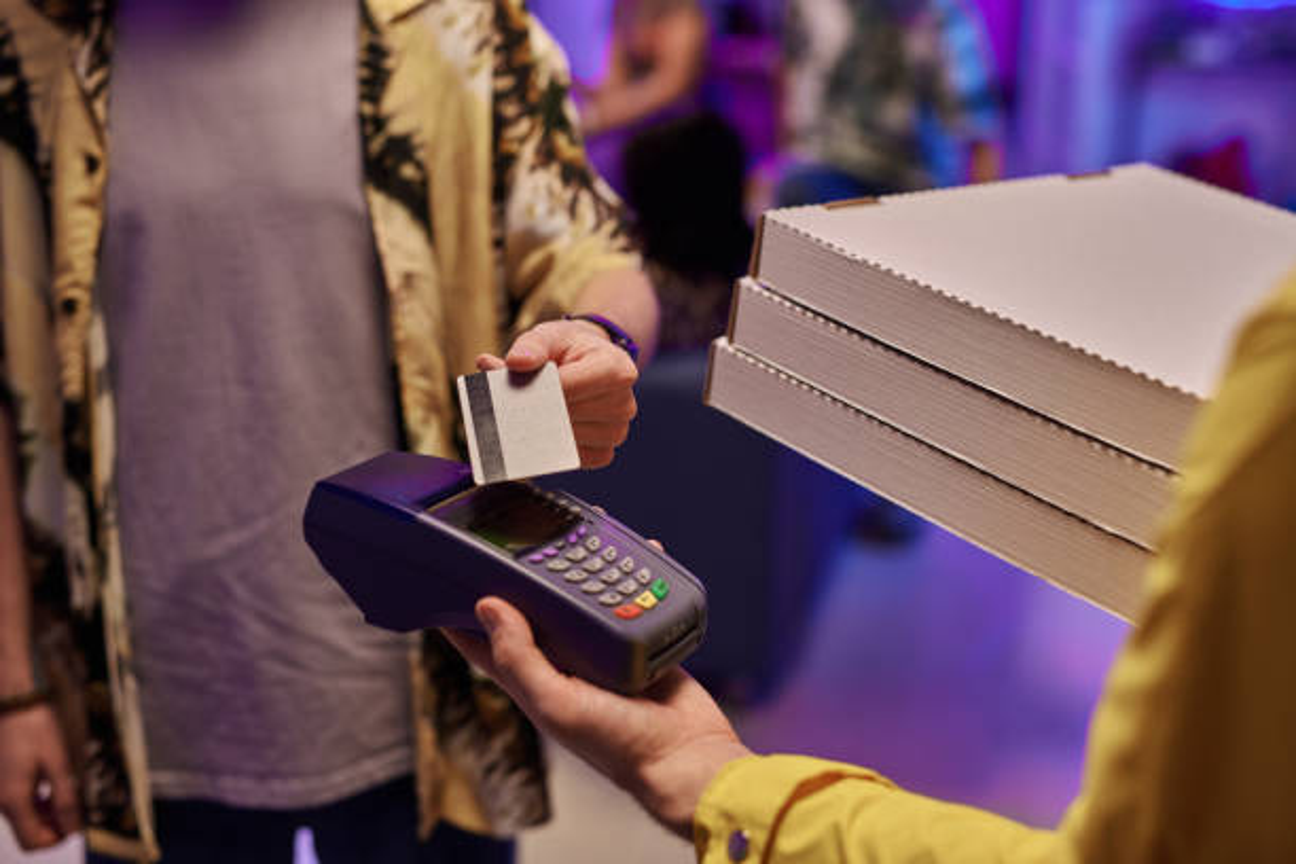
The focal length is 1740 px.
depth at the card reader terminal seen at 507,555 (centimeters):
79.2
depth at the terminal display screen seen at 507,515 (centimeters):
81.6
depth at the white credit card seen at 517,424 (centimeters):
80.9
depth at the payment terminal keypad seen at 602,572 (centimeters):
80.6
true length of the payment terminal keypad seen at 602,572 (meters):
0.064
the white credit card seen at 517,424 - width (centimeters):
5.5
